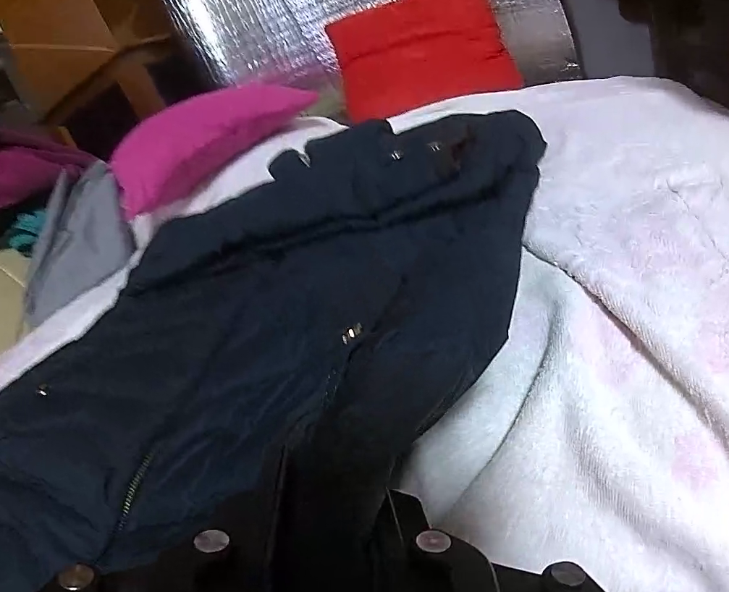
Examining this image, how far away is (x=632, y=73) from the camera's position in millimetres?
926

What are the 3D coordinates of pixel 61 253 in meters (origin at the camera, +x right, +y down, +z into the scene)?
(-0.596, -0.098, 0.737)

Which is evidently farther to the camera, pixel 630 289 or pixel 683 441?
pixel 630 289

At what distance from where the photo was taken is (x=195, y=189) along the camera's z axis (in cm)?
77.9

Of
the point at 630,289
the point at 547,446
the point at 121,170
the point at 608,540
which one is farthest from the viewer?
the point at 121,170

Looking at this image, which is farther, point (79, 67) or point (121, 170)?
point (79, 67)

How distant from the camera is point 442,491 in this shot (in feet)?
0.611

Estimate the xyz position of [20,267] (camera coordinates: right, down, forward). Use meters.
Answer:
(-0.706, -0.078, 0.722)

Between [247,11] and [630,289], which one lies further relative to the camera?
[247,11]

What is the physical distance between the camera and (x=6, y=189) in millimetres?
680

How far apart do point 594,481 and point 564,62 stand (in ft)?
3.671

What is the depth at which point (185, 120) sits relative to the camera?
71.9 cm

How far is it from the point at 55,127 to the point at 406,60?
101.4 centimetres

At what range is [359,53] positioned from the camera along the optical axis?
3.107ft

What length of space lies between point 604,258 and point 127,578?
11.65 inches

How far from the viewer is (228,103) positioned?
73.3 centimetres

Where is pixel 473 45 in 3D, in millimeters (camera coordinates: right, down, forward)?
(248, -545, 842)

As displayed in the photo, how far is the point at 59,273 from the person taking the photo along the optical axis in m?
0.717

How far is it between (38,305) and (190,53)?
2.739 ft

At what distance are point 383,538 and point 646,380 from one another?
177 mm

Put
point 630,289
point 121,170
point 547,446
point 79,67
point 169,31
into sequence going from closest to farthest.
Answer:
point 547,446
point 630,289
point 121,170
point 79,67
point 169,31

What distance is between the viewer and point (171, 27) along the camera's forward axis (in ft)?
3.418

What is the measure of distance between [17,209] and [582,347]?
1.011m
